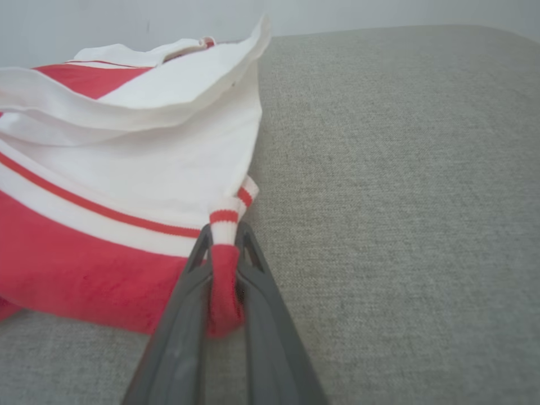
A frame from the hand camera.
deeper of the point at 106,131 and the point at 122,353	the point at 106,131
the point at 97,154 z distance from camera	0.13 meters
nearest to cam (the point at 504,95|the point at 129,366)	the point at 129,366
